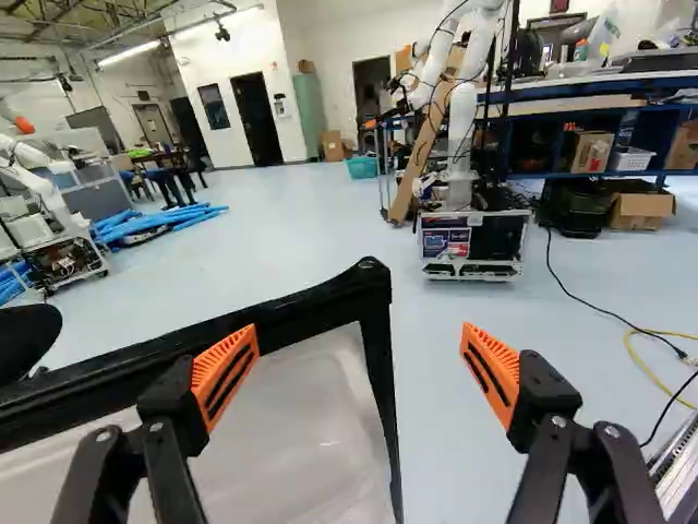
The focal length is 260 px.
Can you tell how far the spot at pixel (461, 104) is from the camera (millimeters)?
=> 1234 millimeters
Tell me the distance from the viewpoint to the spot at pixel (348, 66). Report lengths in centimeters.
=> 653.7 centimeters
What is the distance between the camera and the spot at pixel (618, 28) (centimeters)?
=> 188.8 centimeters
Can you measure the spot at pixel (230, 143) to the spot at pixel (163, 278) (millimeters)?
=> 6778 millimeters
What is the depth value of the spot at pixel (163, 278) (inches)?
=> 81.9 inches
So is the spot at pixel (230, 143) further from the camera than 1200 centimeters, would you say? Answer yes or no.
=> no
